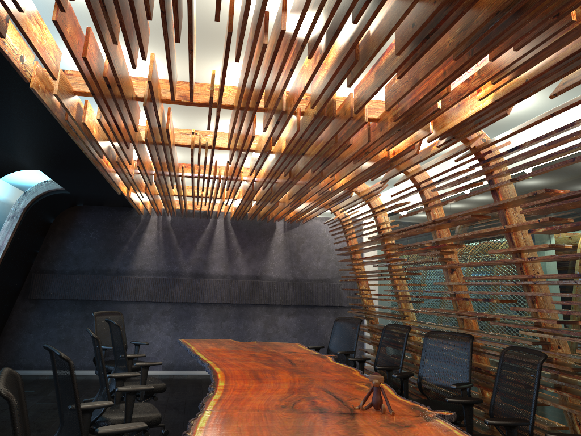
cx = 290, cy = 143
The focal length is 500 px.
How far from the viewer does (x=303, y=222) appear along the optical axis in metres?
10.2

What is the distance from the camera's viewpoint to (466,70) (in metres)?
3.04

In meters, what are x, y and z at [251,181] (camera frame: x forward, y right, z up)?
(6.38, -0.50, -0.49)

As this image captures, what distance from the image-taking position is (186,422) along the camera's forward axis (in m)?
6.09

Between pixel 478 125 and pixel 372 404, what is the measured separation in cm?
222

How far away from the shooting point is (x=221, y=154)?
7.68 metres

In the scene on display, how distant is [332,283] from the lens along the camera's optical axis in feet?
33.7

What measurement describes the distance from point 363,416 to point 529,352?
1.40 meters

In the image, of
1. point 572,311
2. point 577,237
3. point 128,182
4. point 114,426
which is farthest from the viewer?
point 128,182

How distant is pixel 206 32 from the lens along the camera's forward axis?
3984 millimetres

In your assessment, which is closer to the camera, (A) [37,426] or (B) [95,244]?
(A) [37,426]

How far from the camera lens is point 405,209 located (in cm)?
602

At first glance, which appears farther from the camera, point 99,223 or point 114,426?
point 99,223

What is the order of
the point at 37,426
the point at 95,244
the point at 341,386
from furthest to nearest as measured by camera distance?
the point at 95,244
the point at 37,426
the point at 341,386

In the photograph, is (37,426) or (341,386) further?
(37,426)

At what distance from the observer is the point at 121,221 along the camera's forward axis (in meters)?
9.84

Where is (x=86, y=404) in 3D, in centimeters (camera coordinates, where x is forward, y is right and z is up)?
(339, -139, -178)

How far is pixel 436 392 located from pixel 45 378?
6.84 m

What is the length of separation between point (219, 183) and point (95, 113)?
2.30 m

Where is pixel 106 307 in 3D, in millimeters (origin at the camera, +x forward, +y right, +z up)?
(9371, -3467, -3099)

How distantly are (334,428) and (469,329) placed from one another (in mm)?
2889

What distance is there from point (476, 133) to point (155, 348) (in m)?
7.49

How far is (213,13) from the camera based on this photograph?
146 inches
